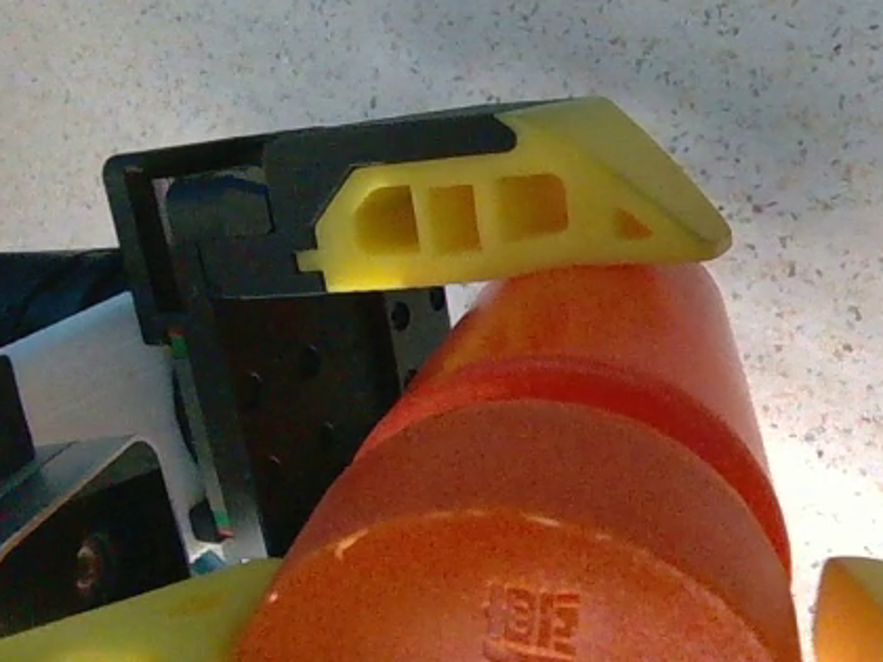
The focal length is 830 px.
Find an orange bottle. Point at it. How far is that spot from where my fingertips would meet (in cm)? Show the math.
Where the fingertips would meet: pixel (559, 599), depth ≈ 9.3 cm
Orange bottle: pixel (532, 595), depth ≈ 6.6 cm
Forward = object depth - fingertip depth = 6.6 - 9.3 = -2.7 cm
Right of the fingertips ≈ -0.3 cm
Down from the fingertips ≈ -1.0 cm
Distance = √(forward² + right² + down²) = √((-2.7)² + (-0.3)² + (-1.0)²) = 2.9 cm
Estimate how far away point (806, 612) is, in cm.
26.4
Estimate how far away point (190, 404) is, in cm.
14.8
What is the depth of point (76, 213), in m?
0.514
